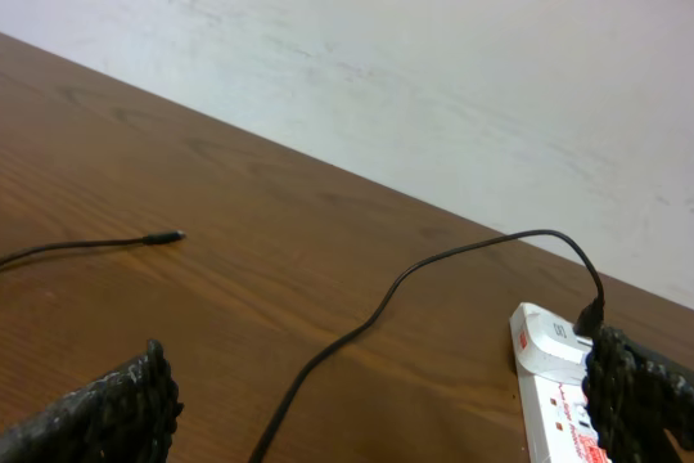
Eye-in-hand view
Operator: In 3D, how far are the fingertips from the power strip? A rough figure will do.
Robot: ~273 millimeters.
